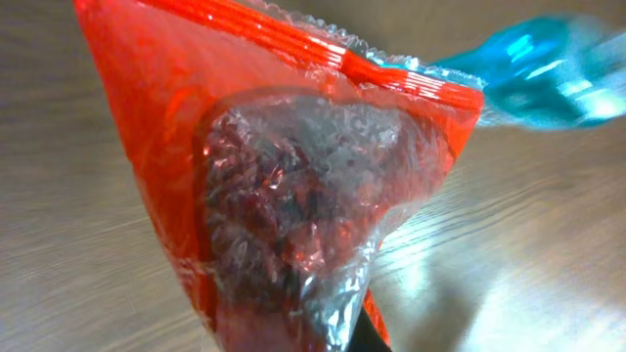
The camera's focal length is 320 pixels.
Between the surface at column 114, row 179 and the surface at column 449, row 318, the one that comes first in depth is the surface at column 114, row 179.
Looking through the camera, the surface at column 99, row 89 is about 18.2 cm away.
The surface at column 46, row 17 has a depth from the camera of 16.9 cm.
